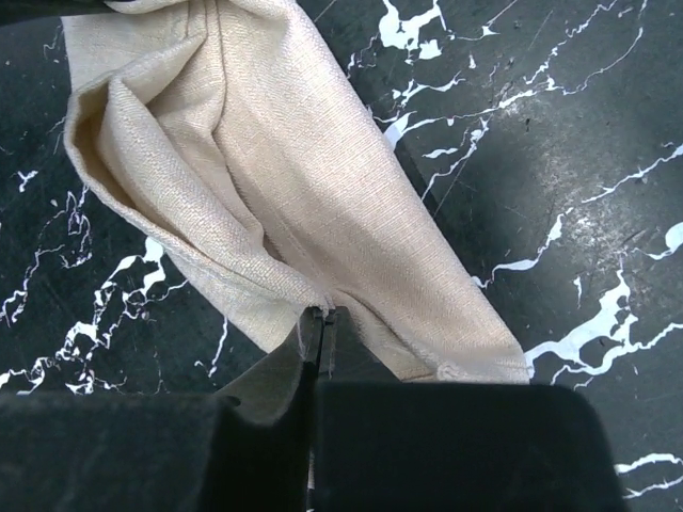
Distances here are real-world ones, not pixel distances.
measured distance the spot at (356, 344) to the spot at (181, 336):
14 centimetres
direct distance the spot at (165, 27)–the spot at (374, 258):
12 centimetres
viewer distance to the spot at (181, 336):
22 centimetres
